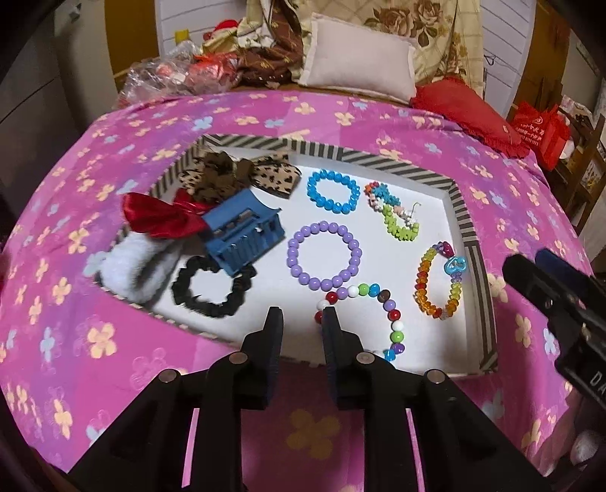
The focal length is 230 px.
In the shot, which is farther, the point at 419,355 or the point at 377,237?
the point at 377,237

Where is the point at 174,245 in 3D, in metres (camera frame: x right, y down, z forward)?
(-0.112, -0.008, 0.181)

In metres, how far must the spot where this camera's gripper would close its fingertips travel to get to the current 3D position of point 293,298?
0.049

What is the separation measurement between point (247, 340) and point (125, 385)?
0.145m

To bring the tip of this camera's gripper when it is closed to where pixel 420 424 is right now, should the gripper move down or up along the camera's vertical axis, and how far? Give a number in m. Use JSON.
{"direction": "down", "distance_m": 0.021}

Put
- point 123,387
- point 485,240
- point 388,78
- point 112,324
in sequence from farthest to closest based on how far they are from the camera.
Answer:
point 388,78
point 485,240
point 112,324
point 123,387

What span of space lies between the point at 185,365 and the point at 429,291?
213mm

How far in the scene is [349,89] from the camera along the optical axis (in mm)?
609

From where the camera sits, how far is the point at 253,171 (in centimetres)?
24.4

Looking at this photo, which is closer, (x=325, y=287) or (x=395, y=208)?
(x=325, y=287)

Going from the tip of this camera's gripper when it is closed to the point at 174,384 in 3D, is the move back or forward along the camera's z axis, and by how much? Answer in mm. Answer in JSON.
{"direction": "back", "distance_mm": 69}

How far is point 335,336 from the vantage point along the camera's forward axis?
0.095 meters

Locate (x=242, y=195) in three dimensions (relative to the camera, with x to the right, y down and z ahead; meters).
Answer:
(-0.054, -0.053, 0.198)

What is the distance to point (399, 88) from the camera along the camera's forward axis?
0.581m

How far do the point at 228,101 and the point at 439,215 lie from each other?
49.7 cm

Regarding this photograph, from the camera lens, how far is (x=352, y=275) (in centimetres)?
19.1

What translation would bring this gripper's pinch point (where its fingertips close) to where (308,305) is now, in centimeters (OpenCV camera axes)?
(0.4, 0.5, 4.6)

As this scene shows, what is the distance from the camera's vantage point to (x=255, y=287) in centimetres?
18.2

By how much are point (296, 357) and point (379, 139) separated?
0.346 meters

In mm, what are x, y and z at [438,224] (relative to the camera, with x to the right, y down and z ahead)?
(157, -35, 236)

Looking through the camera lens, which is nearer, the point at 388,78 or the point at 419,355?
the point at 419,355

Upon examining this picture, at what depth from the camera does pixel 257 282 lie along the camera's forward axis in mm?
184

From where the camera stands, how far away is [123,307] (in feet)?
0.538

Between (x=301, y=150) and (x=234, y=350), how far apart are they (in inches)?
8.87

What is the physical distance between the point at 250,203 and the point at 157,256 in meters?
0.092

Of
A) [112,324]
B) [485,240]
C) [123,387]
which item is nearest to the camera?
[123,387]

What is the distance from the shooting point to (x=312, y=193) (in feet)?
0.787
